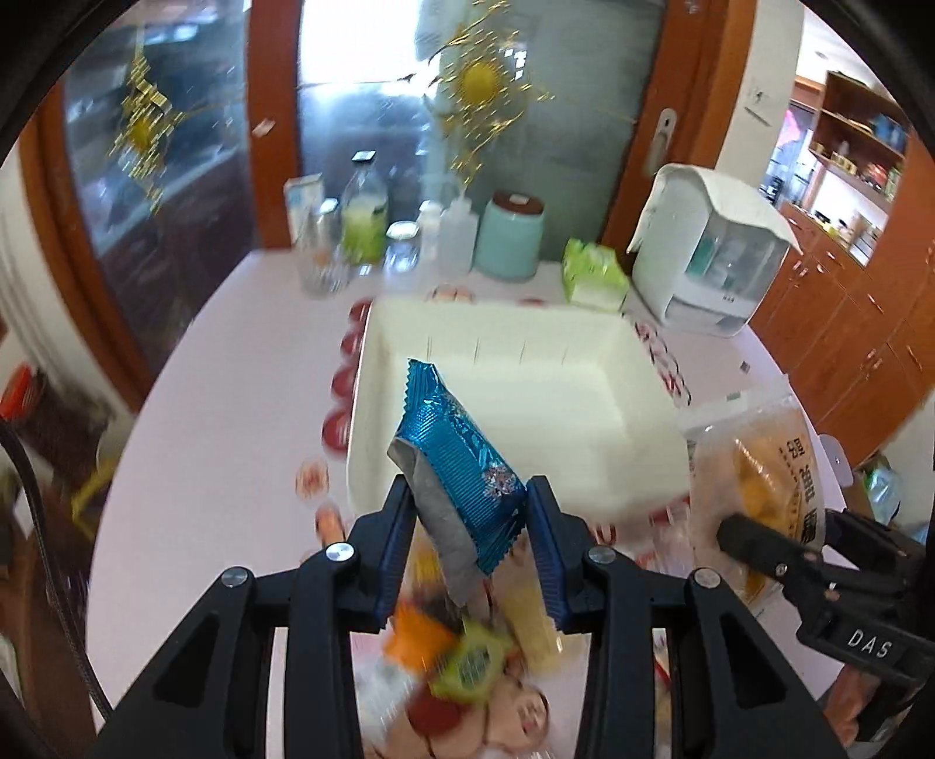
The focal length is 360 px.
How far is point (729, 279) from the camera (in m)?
0.488
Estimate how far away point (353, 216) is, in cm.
48.7
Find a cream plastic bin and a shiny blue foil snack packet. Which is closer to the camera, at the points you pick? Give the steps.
Cream plastic bin: pixel (566, 393), depth: about 44.6 cm
Shiny blue foil snack packet: pixel (468, 496), depth: about 10.9 cm
Compare the depths: 10.9 < 44.6
Closer to the camera: shiny blue foil snack packet
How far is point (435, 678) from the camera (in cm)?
22.2
